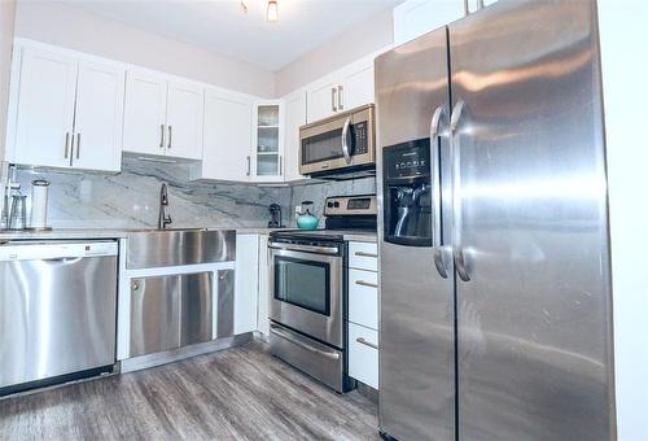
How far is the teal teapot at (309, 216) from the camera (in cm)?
302.3
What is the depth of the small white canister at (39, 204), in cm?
243.2
